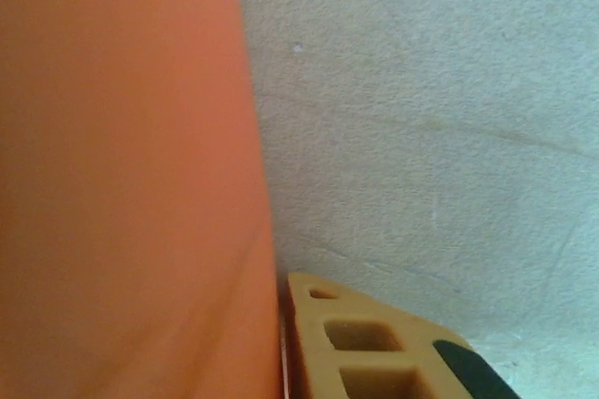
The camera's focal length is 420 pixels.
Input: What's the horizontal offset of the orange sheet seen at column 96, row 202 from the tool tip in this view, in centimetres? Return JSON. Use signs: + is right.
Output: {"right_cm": -2.1}
